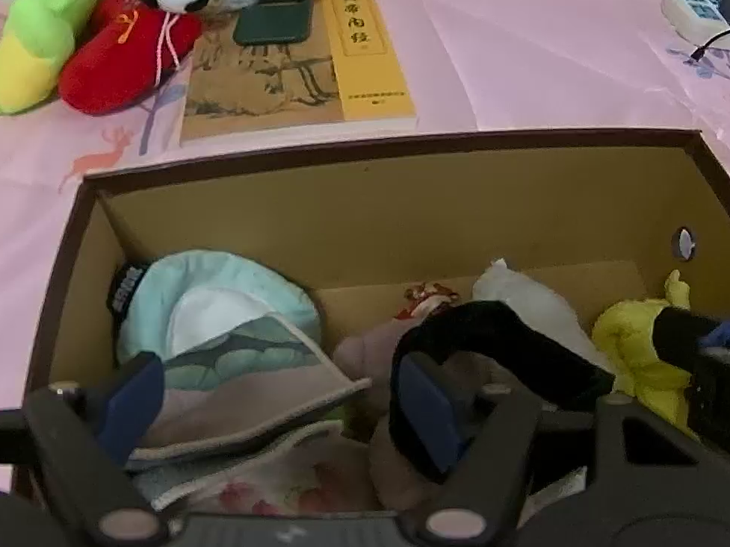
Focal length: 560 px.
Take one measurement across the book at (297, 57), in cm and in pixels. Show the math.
True span ≈ 17.6 cm
Endpoints: (192, 62), (396, 54)
Span in the image = sqrt((396 - 192)^2 + (62 - 54)^2) = 204 px
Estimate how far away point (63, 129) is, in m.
0.449
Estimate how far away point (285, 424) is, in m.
0.167
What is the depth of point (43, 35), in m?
0.411
